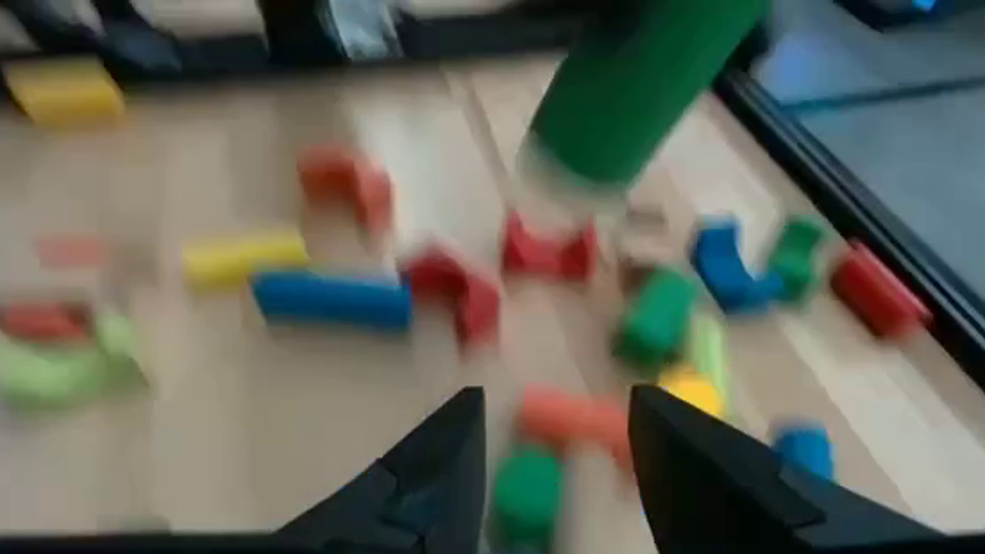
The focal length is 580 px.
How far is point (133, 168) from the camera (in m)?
0.422
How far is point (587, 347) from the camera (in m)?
0.361
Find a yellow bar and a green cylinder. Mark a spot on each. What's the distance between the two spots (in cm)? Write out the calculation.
Yellow bar: at (220, 261), depth ≈ 35.7 cm
Green cylinder: at (646, 59), depth ≈ 12.0 cm
Difference in the image plane ≈ 20.0 cm
Depth difference = 35.7 − 12.0 = 23.7 cm
Distance = √(difference in the image plane² + depth difference²) = √(20.0² + 23.7²) = 31.0 cm
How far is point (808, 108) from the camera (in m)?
2.119
